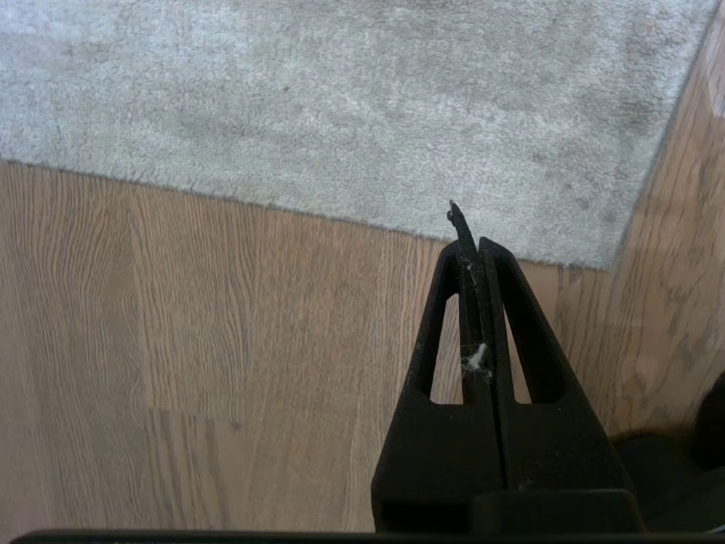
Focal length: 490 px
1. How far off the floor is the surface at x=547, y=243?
Its height is 1.8 cm.
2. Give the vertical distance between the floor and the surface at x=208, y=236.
Its height is 0.0 cm.
